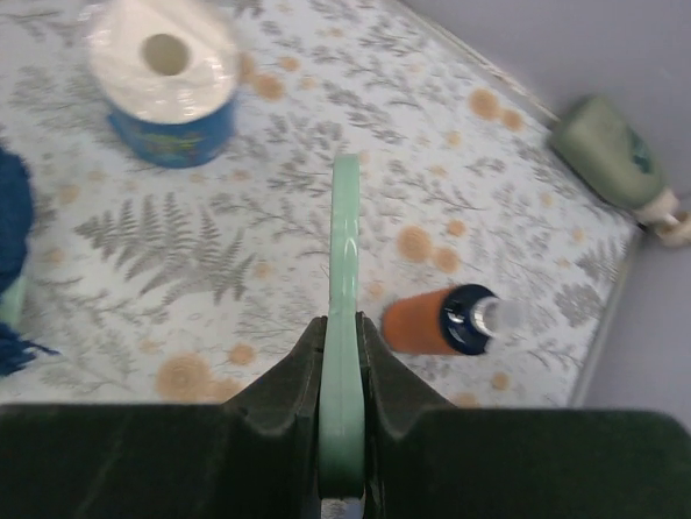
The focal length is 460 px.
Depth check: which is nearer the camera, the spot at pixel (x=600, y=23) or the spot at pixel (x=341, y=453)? the spot at pixel (x=341, y=453)
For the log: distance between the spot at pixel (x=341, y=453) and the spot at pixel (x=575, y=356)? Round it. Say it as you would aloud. fifty-two centimetres
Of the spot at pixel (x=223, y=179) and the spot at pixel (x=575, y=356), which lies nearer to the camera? the spot at pixel (x=223, y=179)
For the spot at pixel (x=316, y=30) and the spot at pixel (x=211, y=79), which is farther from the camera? the spot at pixel (x=316, y=30)
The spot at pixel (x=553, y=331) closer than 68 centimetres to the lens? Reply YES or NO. YES
